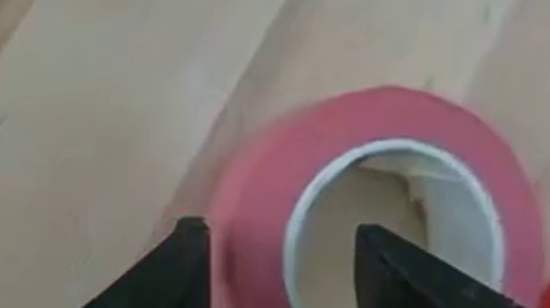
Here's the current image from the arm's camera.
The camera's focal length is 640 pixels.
whats closer to the camera the point at column 279, row 305 or the point at column 435, row 214
Answer in a sentence.
Answer: That's the point at column 279, row 305.
Work out how far the pink-red tape roll at column 268, row 236 is from the camera's viewpoint. Tell me briefly.
Answer: Approximately 119mm.
Need depth of the point at column 499, row 226 from the camera. Tell me briefly.
Answer: Roughly 132mm.
Along the viewing direction, how far away is the point at column 93, row 283? Tell me briefly.
Answer: About 129mm.
What's the depth of the point at column 319, row 163 in this frame? Answer in a sentence.
Answer: The point at column 319, row 163 sits about 122mm away.
